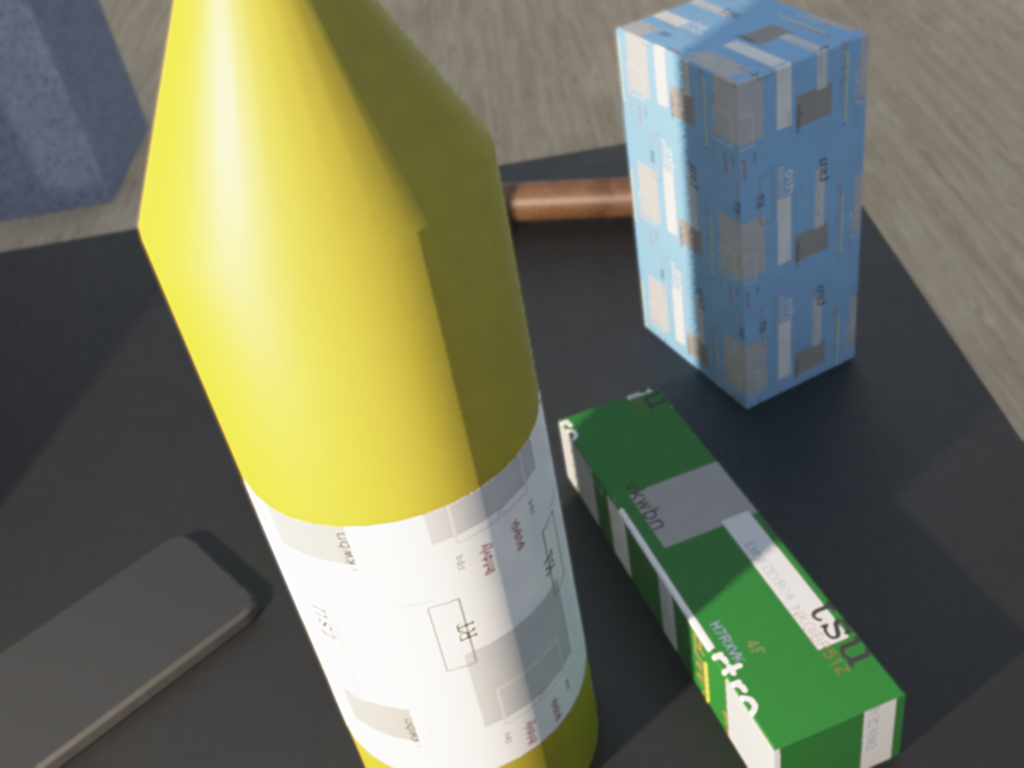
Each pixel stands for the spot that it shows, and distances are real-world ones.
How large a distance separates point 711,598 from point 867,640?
0.068 m

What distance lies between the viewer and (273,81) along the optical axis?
222 millimetres

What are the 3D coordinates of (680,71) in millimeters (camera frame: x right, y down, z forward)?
(71, -132, 454)

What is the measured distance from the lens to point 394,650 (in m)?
0.308

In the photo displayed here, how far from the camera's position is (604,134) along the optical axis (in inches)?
84.38

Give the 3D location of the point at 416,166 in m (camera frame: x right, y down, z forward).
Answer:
(-0.021, -0.047, 0.234)

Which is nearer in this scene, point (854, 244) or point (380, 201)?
point (380, 201)

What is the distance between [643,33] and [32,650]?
377 mm

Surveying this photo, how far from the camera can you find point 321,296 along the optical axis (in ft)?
0.765

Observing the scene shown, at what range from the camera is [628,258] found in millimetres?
647

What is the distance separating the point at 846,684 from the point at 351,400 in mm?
204

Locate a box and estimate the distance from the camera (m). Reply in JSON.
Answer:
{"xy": [747, 186], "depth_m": 0.450}

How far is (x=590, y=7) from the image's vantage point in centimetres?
272.1

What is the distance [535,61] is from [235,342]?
93.45 inches

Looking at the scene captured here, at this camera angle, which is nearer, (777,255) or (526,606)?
(526,606)

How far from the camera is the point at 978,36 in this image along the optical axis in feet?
7.310

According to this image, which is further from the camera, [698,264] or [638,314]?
[638,314]

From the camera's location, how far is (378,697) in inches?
12.82
